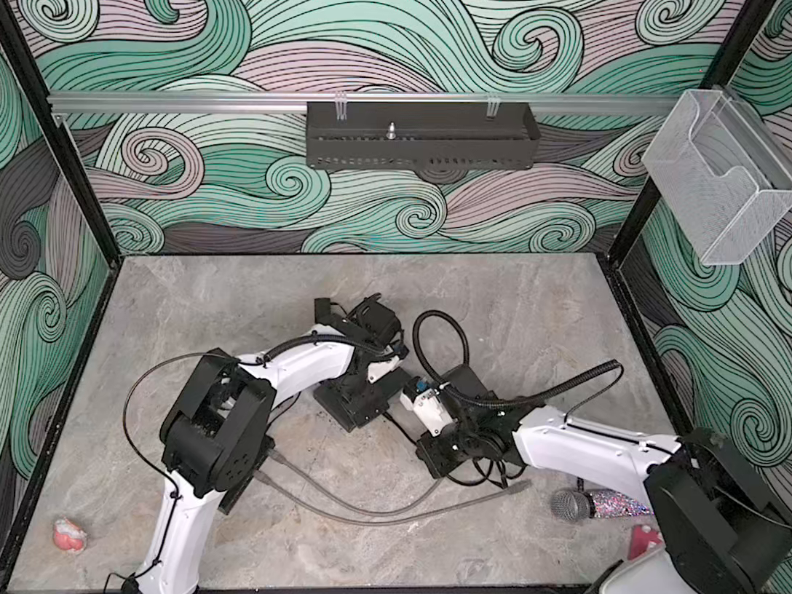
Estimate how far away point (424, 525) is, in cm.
84.9
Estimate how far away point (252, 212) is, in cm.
123.2
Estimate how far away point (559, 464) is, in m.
0.59
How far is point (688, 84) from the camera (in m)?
0.98
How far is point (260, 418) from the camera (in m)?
0.55
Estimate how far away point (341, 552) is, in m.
0.82
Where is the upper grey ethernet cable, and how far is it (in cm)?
(324, 488), 88.6 cm
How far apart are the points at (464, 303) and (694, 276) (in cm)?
44.3
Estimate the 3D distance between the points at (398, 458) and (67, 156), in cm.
86.7
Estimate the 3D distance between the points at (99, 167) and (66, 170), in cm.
6.3
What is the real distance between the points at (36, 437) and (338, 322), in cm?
64.0
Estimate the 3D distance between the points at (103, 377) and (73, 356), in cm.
12.8
